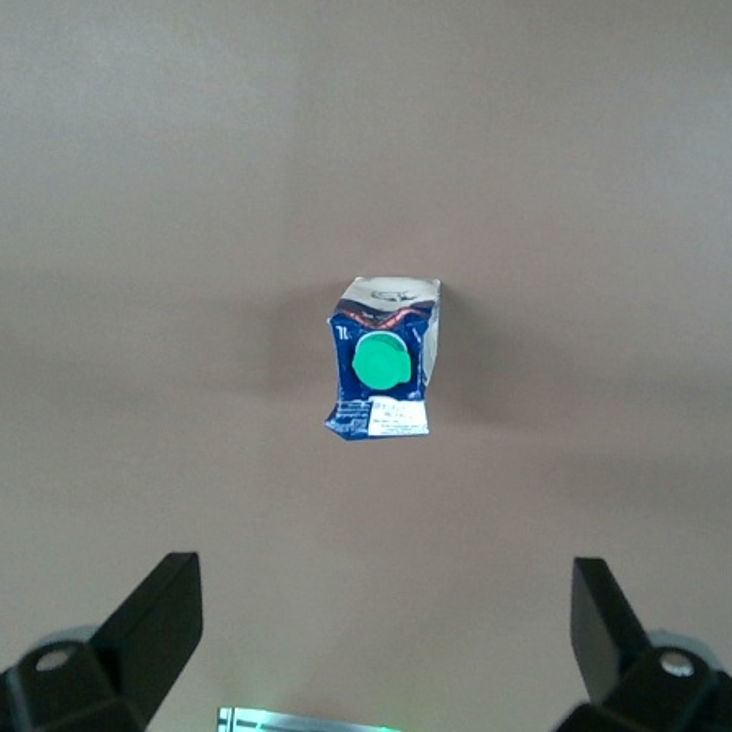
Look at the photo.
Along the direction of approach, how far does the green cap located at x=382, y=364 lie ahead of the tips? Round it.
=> Estimated 21 centimeters.
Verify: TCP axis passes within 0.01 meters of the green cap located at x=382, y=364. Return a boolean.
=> False
